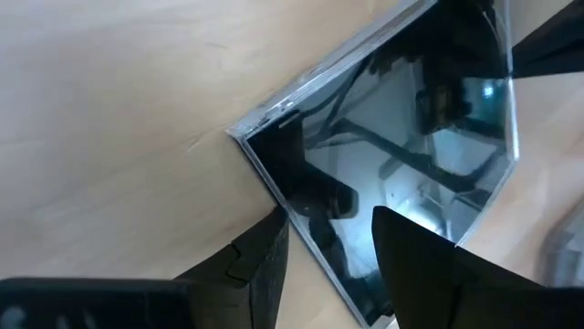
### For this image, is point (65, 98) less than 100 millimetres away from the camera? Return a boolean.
True

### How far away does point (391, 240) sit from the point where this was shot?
85 millimetres

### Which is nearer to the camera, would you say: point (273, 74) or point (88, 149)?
Point (88, 149)

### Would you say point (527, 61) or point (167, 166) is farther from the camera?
Point (527, 61)

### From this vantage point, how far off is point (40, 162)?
63 millimetres

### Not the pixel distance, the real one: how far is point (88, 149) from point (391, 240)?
81 millimetres

